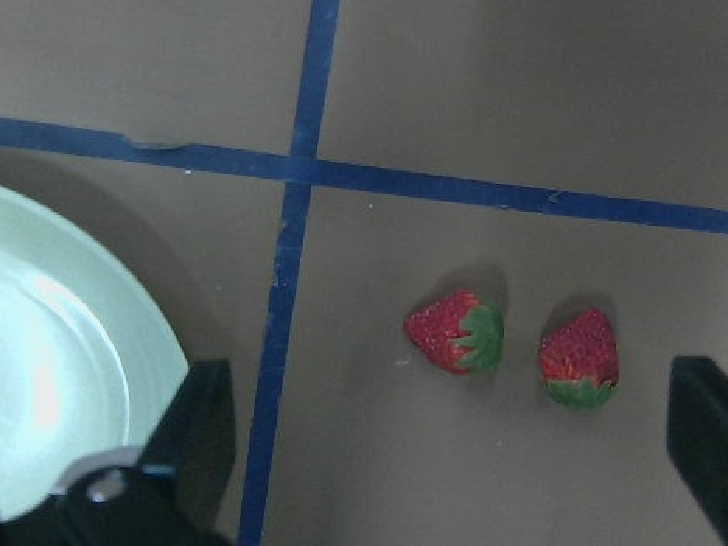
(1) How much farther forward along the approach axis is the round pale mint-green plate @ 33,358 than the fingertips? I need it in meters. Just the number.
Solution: 0.096
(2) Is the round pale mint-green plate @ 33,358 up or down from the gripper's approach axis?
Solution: down
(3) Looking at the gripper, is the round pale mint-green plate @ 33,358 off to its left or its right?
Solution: left
